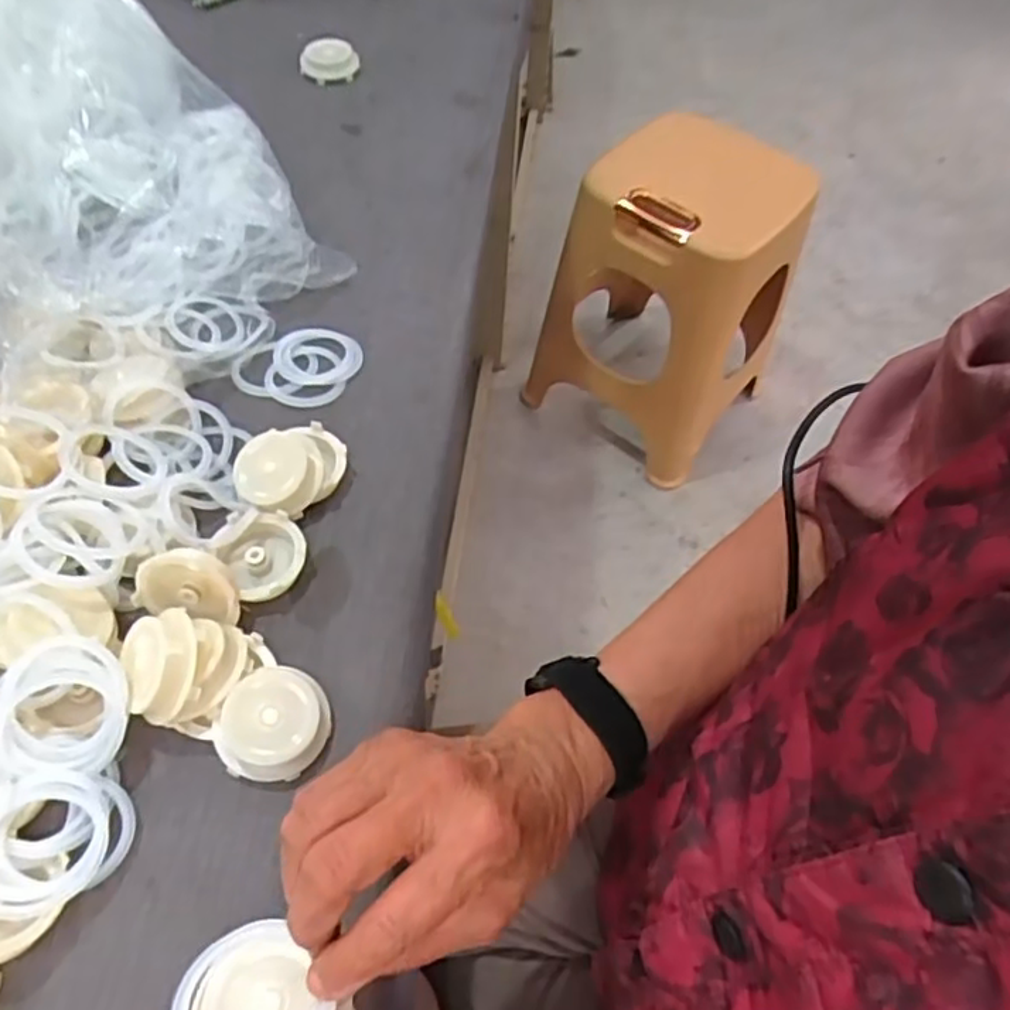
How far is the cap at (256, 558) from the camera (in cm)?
47.6
